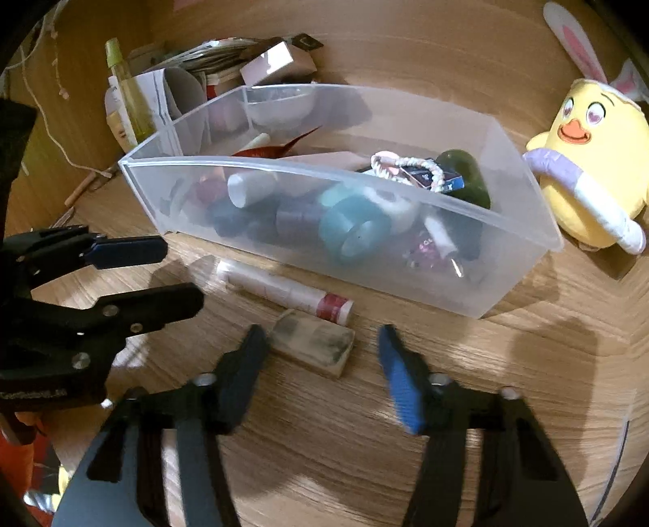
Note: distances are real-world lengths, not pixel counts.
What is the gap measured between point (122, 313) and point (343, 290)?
116mm

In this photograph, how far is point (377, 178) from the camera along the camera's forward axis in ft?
0.281

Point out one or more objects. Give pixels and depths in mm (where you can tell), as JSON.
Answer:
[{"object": "bin", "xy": [540, 227]}, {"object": "white tube", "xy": [284, 290], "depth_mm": 133}, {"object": "table", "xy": [487, 385], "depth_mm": 103}, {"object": "smudged block", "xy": [311, 345], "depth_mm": 116}]

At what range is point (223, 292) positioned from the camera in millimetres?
150

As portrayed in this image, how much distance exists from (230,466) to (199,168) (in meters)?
0.149

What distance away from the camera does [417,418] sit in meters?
0.061

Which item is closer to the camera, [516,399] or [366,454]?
[516,399]

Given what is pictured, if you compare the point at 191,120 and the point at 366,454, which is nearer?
the point at 366,454

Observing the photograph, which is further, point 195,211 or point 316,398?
point 195,211

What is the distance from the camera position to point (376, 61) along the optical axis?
0.756 ft

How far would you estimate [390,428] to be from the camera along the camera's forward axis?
0.098 meters

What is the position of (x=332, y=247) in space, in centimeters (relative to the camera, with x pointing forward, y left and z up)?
(12.7, -0.6, 1.1)

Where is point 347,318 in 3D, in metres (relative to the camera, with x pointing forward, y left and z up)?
(0.125, -0.014, -0.025)

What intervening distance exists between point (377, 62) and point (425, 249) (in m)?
0.287

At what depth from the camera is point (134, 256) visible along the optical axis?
0.422ft

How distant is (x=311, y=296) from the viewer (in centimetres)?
12.8

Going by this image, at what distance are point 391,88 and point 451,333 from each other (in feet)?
0.986

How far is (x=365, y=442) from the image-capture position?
9.5 centimetres
